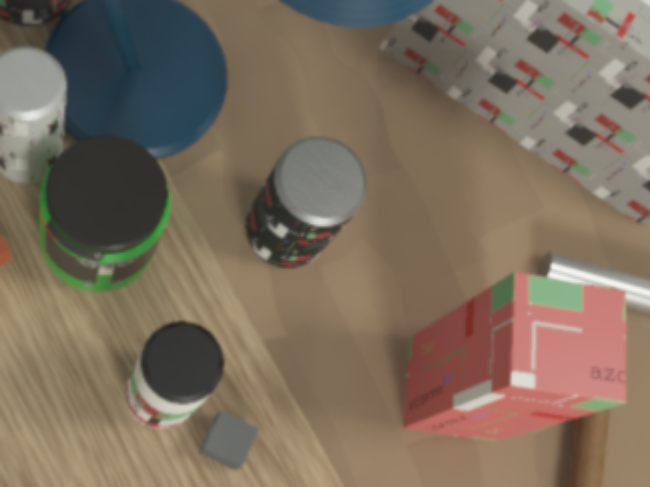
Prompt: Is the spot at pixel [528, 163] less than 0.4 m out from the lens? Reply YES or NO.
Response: NO.

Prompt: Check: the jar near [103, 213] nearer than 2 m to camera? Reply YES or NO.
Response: YES.

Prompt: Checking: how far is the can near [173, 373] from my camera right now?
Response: 0.686 m.

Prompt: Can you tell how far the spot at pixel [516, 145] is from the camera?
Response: 0.950 m.

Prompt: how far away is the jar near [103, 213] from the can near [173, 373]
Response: 0.121 m.

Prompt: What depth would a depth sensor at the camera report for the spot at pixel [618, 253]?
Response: 0.944 m.

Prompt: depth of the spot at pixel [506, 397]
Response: 0.701 m.

